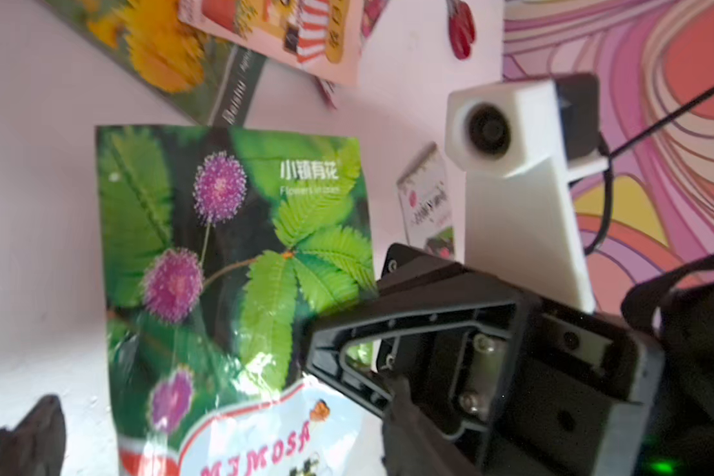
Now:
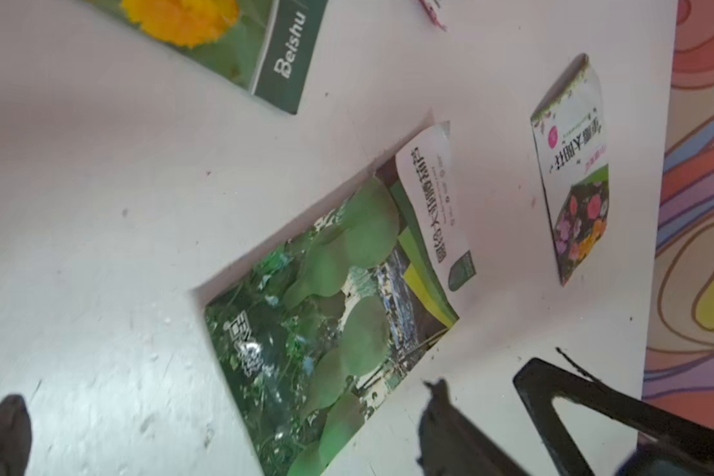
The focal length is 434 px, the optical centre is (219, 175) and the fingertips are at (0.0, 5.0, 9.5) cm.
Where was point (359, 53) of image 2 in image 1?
[279, 115]
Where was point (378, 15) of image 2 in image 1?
[292, 93]
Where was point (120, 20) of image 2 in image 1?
[128, 68]
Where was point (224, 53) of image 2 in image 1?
[191, 100]
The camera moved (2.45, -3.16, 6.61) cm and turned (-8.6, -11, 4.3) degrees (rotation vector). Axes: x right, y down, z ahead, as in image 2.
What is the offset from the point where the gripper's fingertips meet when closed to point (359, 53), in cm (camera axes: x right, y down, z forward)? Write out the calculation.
Match in image 1: (279, 115)
Lens distortion: small, but non-square pixels can throw off triangulation
Estimated depth ~ 21.0 cm
Right of the camera ~ 6.8 cm
Down from the camera ~ -5.5 cm
From the fingertips = (right, down, depth) - fingertips = (6.8, -5.5, 21.0) - (0.0, 5.0, 9.5) = (6.8, -10.5, 11.5) cm
Between the fingers? no
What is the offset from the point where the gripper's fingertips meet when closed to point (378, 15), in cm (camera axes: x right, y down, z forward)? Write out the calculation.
Match in image 1: (292, 93)
Lens distortion: small
Without the rotation = (292, 93) rotated by (8.6, 11, -4.3) degrees = (377, 7)
Parallax in y = 7 - 15 = -8 px, too small to triangulate
Estimated depth ~ 21.5 cm
Right of the camera ~ 7.9 cm
Down from the camera ~ -7.4 cm
From the fingertips = (right, down, depth) - fingertips = (7.9, -7.4, 21.5) - (0.0, 5.0, 9.5) = (7.9, -12.4, 12.0) cm
Between the fingers? no
